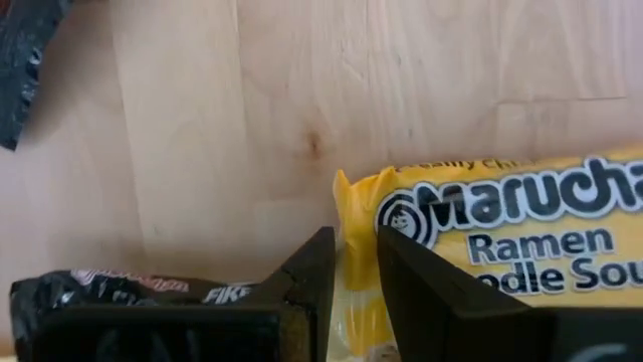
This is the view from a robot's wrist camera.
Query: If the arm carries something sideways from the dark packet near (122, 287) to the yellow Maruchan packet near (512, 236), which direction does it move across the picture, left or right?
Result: right
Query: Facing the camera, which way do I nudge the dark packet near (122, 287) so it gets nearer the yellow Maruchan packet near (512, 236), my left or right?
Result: left
